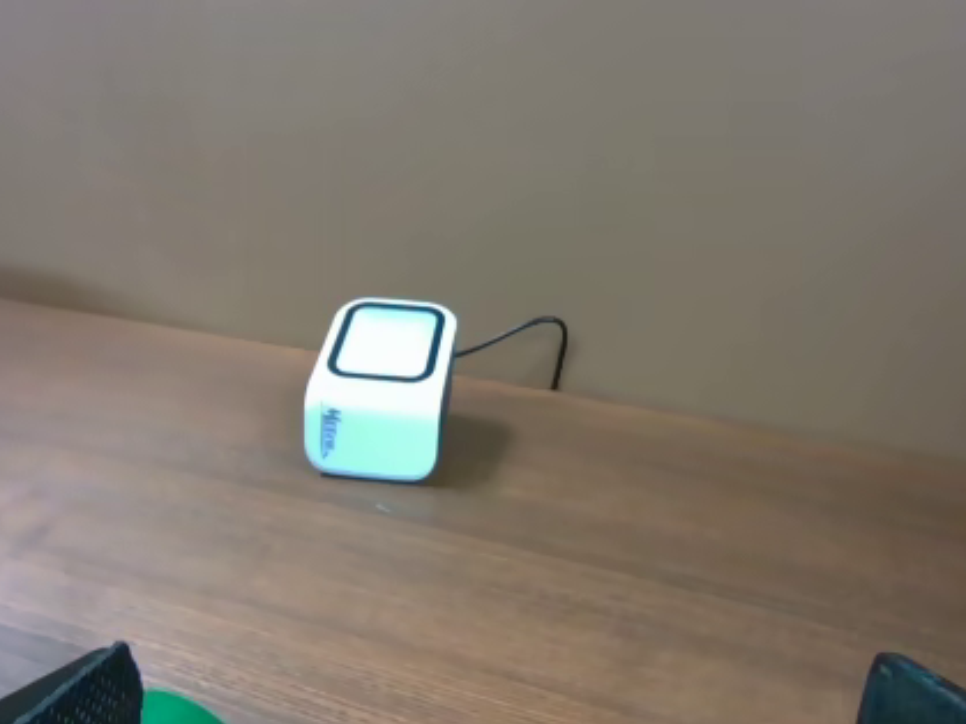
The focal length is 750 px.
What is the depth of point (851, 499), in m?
0.513
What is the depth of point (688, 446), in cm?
57.0
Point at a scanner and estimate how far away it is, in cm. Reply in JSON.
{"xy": [386, 390], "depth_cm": 48.5}
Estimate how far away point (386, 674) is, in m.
0.345
